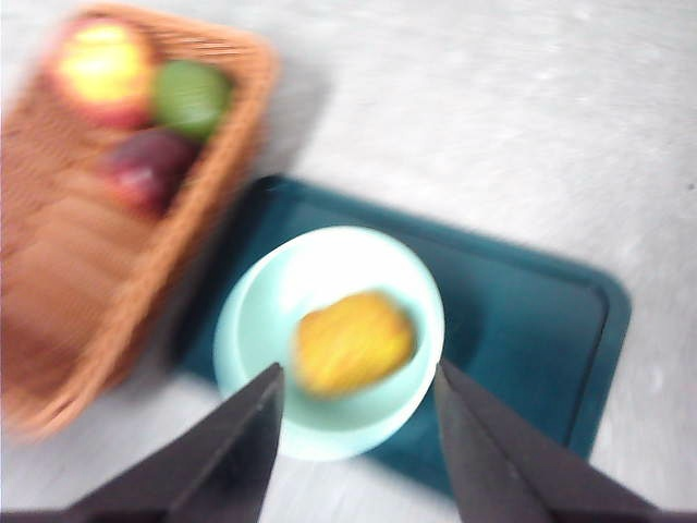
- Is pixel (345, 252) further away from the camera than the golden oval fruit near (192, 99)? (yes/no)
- No.
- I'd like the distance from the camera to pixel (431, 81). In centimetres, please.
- About 37.5 cm.
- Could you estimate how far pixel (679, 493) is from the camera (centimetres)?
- About 25.8 cm.
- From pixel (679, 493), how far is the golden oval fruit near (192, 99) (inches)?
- About 14.6 in.
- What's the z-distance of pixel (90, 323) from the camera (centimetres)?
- About 35.6 cm.
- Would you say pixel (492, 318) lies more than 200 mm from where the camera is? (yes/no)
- Yes.
